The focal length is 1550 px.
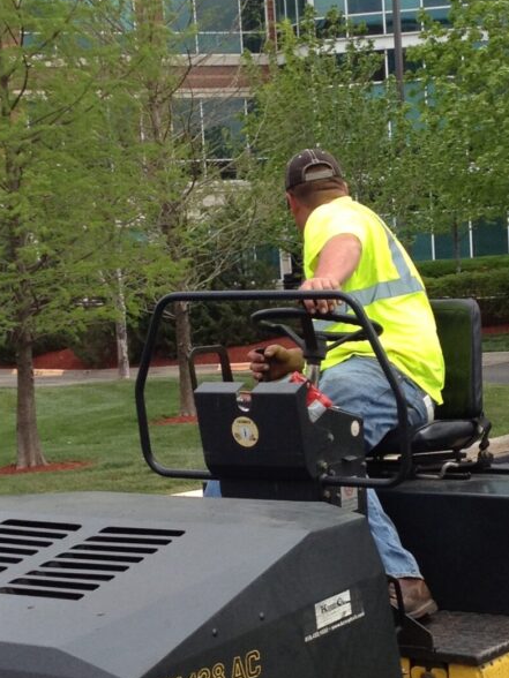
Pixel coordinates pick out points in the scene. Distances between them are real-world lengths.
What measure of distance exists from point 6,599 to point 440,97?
31737mm

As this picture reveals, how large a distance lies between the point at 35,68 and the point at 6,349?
2551 cm

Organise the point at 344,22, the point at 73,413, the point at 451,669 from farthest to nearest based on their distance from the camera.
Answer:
the point at 344,22, the point at 73,413, the point at 451,669

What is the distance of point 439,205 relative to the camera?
35.0 m

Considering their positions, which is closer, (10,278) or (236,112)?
(10,278)

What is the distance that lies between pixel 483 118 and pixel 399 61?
2.12 metres

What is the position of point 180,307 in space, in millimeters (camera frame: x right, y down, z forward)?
(-1111, -475, 23469)

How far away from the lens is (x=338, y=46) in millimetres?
43051

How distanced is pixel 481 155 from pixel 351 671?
98.5ft

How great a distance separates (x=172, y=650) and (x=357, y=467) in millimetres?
1293

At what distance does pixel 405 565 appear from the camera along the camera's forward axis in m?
4.33

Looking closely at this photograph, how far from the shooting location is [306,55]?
30964 millimetres

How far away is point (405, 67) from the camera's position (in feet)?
161

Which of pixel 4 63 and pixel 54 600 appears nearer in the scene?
pixel 54 600

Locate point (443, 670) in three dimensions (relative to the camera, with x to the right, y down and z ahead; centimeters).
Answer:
(50, 87, 401)

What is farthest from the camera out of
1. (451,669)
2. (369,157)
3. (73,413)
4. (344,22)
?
(344,22)

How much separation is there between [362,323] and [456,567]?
985 mm

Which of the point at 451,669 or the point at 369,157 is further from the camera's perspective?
the point at 369,157

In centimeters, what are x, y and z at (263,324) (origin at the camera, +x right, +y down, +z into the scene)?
(3, -4, 446)

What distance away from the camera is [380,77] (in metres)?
48.7

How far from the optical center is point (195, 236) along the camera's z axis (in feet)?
74.9

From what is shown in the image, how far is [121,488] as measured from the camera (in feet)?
51.0

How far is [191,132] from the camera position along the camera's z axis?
2397cm
